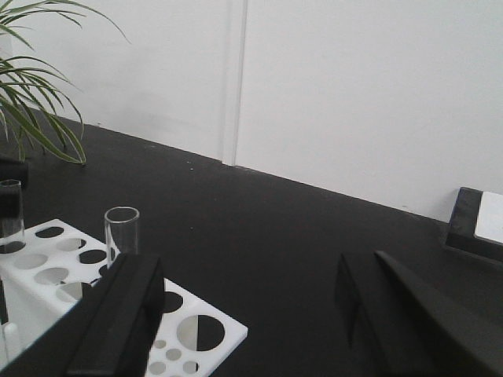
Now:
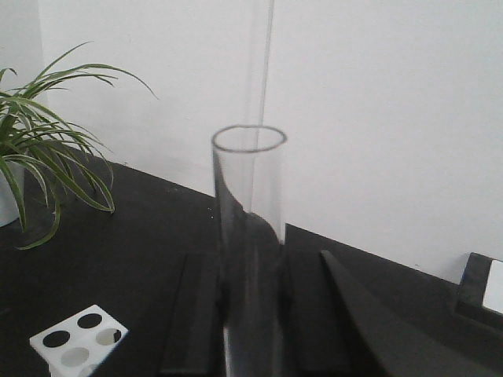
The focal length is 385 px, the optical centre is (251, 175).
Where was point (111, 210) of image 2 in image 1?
[82, 162]
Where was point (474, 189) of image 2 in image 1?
[463, 119]
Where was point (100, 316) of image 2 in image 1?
[61, 229]
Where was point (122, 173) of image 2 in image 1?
[95, 133]
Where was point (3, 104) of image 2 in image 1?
out of view
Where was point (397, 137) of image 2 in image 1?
[383, 70]
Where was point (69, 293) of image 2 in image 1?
hidden
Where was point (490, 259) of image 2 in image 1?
[481, 192]
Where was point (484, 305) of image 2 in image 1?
[476, 234]
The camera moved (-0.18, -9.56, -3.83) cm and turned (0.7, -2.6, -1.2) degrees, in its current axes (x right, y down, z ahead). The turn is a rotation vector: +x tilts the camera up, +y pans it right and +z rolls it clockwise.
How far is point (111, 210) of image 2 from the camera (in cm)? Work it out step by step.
Match in image 1: (82, 162)
Lens distortion: small
Corrected for the turn = (82, 162) rotated by (-0.7, 2.6, 1.2) degrees = (103, 164)
Parallax in y = 164 - 210 = -46 px
Pixels from centre = 164 - 175 = -11 px
Depth = (focal length * move down - pixels from centre * move ahead) / parallax = (385 * (-9.56) - (-11) * (-3.83)) / (-46) = (-3680.6 - 42.13) / (-46) = -3722.73 / (-46) = 80.9 cm
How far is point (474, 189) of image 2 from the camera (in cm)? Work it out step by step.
Match in image 1: (463, 119)
Lens distortion: small
Corrected for the turn = (463, 119) rotated by (-0.7, 2.6, 1.2) degrees = (487, 127)
Parallax in y = 127 - 189 = -62 px
Pixels from centre = 127 - 175 = -48 px
Depth = (focal length * move down - pixels from centre * move ahead) / parallax = (385 * (-9.56) - (-48) * (-3.83)) / (-62) = (-3680.6 - 183.84) / (-62) = -3864.44 / (-62) = 62.3 cm
